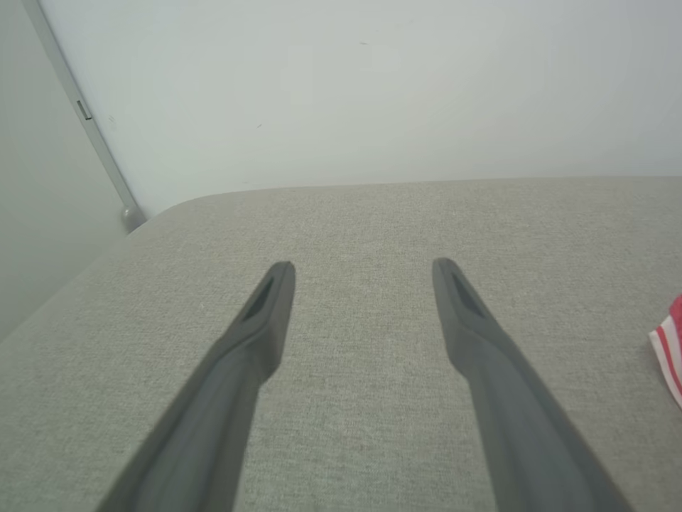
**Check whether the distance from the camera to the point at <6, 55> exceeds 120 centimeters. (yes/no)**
No.

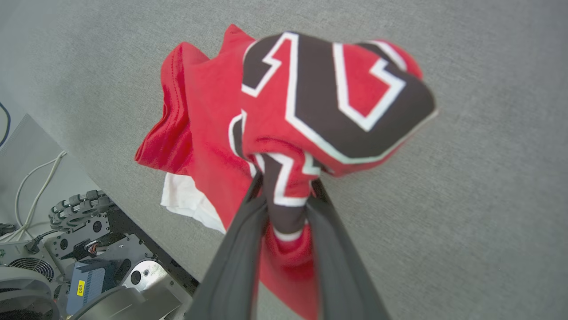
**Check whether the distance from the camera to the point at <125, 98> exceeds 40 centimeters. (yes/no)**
No.

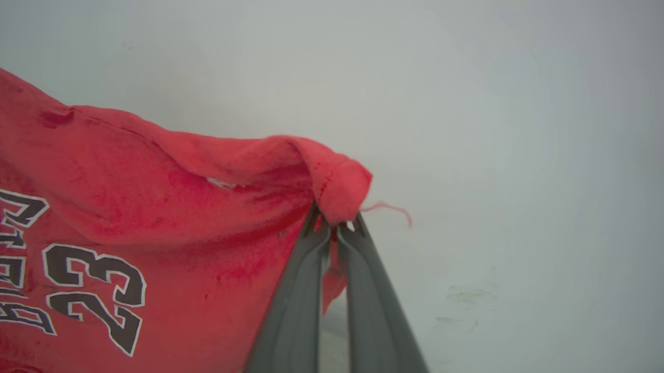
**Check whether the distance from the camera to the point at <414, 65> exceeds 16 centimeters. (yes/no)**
Yes.

